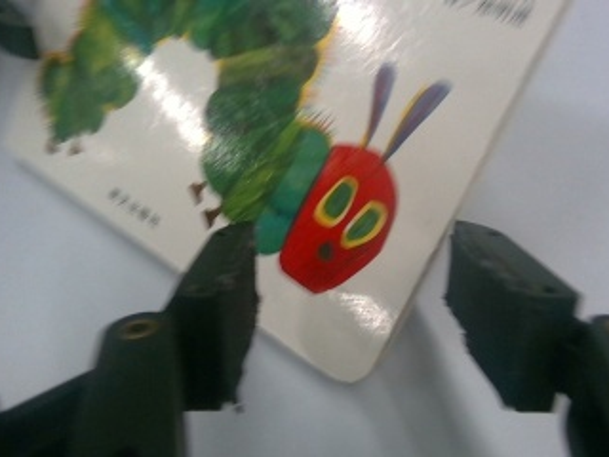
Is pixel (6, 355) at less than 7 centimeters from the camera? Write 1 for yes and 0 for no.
0
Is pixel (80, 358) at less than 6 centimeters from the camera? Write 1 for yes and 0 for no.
0
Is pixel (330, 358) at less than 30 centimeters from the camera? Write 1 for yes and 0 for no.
1
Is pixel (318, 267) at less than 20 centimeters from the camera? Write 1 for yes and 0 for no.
1
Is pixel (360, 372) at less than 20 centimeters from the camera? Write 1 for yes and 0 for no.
1
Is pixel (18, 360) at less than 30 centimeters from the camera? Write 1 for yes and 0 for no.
1
